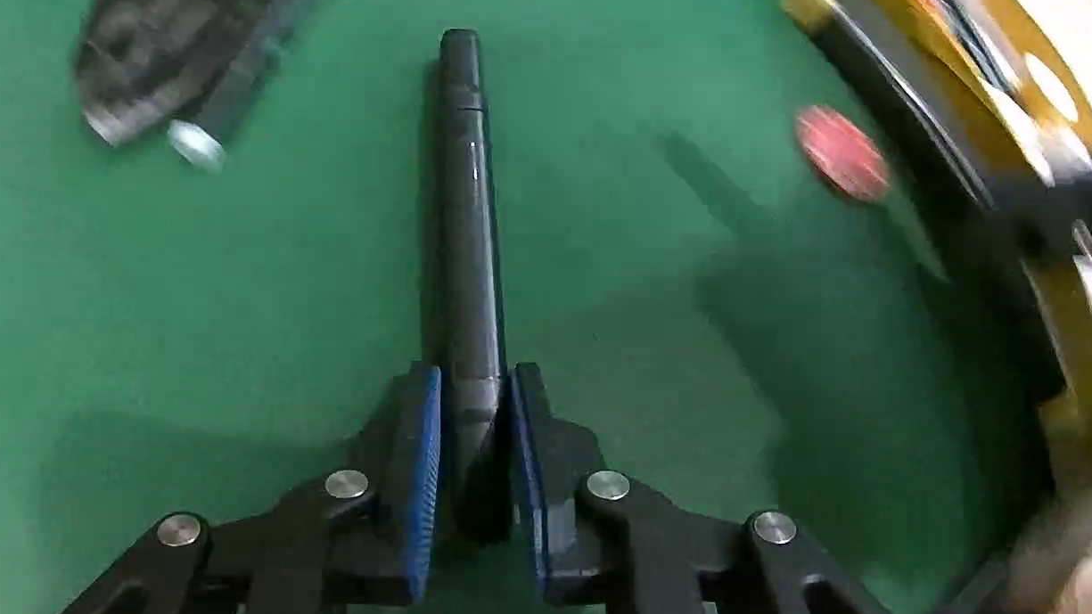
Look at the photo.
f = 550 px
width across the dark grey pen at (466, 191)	1.4 centimetres.
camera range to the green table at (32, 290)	13.1 centimetres.
